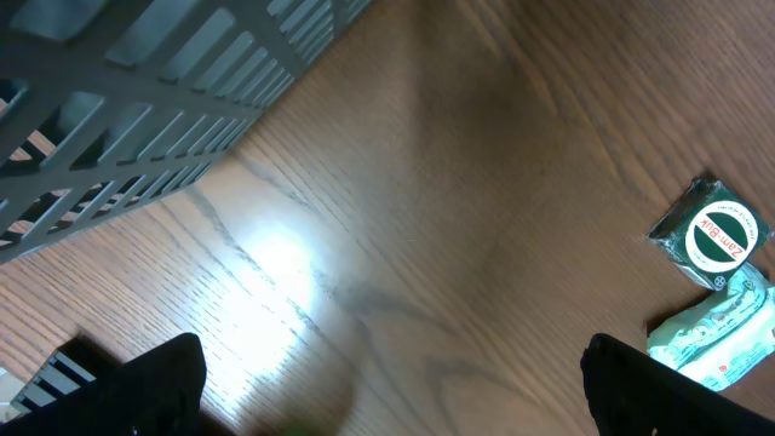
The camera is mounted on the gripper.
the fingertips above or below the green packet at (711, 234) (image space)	Below.
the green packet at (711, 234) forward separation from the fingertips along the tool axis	7.6 inches.
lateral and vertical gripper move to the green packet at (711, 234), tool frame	Right by 9.7 inches, down by 2.7 inches.
